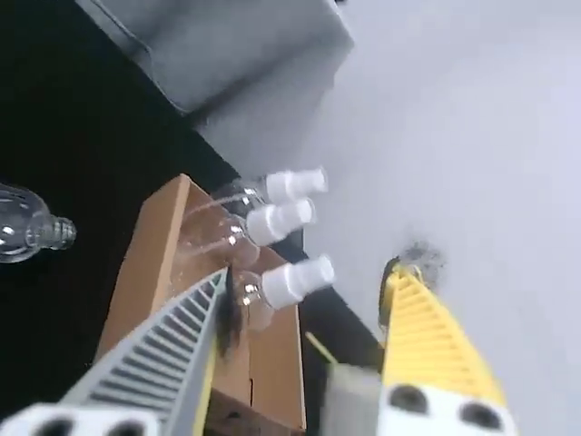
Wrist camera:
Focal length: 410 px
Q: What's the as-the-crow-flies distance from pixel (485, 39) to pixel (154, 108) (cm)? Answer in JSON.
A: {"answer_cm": 54.7}
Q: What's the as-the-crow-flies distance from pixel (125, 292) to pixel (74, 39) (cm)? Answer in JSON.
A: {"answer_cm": 25.7}
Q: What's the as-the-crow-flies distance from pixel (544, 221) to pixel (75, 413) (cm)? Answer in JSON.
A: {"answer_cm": 71.1}
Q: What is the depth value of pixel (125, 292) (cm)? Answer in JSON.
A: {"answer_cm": 27.2}
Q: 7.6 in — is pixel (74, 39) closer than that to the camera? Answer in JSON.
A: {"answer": false}
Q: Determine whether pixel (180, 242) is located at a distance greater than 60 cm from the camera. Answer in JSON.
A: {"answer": false}
